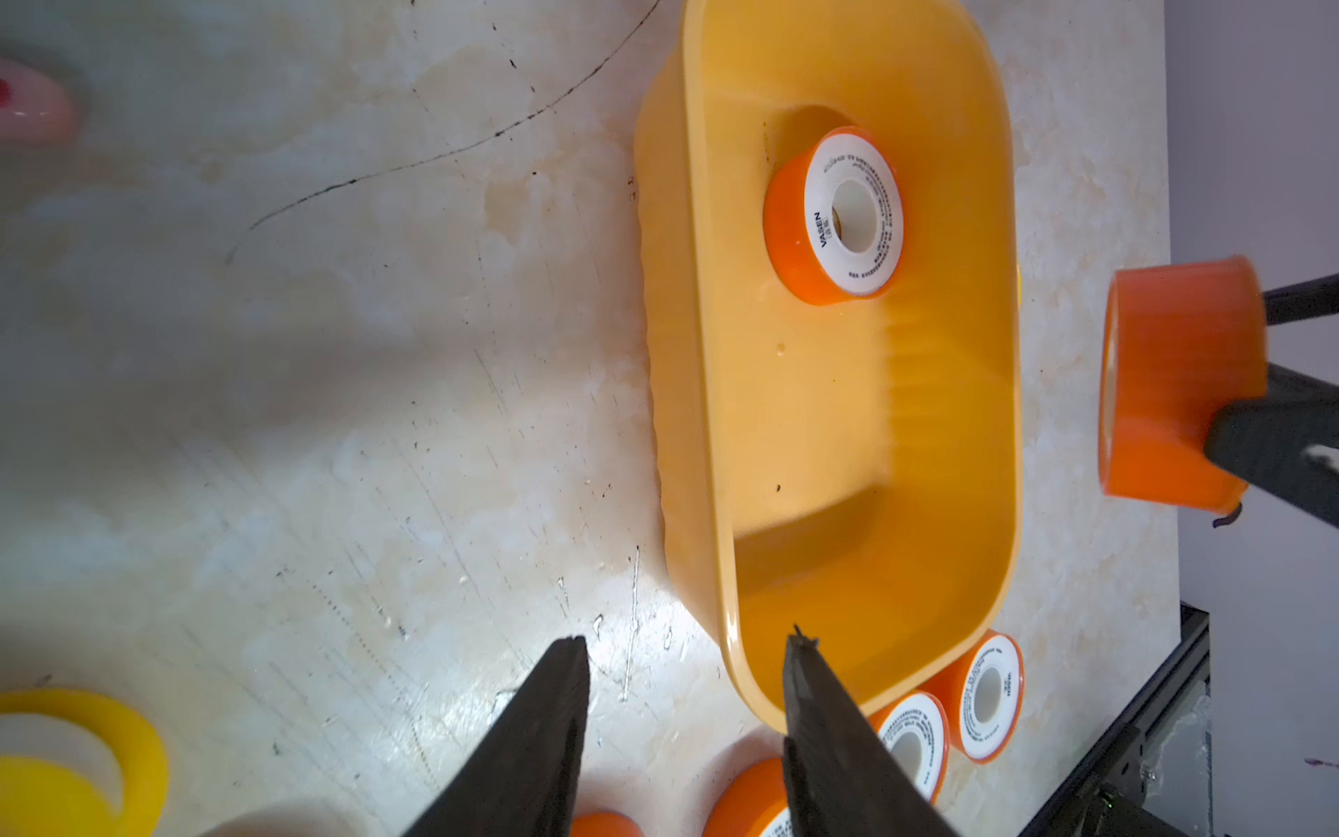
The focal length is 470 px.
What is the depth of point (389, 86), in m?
0.143
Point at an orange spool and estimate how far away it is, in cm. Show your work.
Position in the image: (1183, 356)
Edge pixels: (1176, 504), (1191, 264)
Size in pixels = √((1191 - 1176)² + (504 - 264)²) = 240 px
Actual size ≈ 6.3 cm
Depth = focal length · actual size / size in pixels = 470 · 6.3 / 240 = 12.3 cm
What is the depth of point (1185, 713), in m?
0.486
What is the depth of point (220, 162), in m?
0.125
